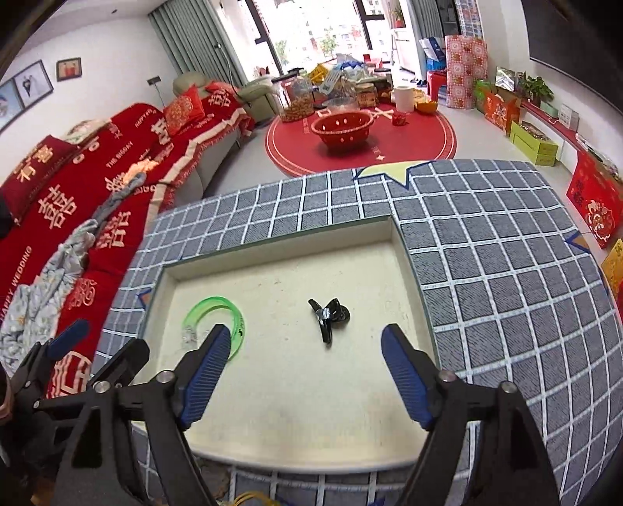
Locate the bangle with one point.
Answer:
[210, 304]

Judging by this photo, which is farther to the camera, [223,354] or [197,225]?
[197,225]

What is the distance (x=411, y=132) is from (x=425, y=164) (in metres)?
0.410

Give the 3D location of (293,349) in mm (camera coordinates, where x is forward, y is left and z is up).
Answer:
(202, 10, -73)

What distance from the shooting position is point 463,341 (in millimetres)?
162

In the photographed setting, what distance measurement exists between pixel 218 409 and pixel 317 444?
0.317 feet

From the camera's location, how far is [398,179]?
302 mm

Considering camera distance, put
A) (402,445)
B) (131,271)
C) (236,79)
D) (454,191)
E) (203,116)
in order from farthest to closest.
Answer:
1. (236,79)
2. (203,116)
3. (131,271)
4. (454,191)
5. (402,445)

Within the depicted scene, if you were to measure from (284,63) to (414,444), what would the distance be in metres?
4.829

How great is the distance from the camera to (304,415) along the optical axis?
0.165m

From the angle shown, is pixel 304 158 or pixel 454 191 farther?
pixel 304 158

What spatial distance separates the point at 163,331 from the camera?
257mm

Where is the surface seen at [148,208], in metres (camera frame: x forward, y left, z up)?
(0.895, 0.704, 0.263)

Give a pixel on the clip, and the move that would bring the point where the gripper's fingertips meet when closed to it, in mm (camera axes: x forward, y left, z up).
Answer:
(329, 317), offset (67, -20, -7)

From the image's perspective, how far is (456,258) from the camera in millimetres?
208

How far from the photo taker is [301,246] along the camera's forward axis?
0.250 m

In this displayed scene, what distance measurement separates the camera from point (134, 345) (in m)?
0.117

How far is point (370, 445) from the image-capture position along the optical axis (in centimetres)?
13.7

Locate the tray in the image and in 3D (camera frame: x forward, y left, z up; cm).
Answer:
(273, 253), at (25.8, 3.4, 1.4)

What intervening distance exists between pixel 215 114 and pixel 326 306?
1955 mm
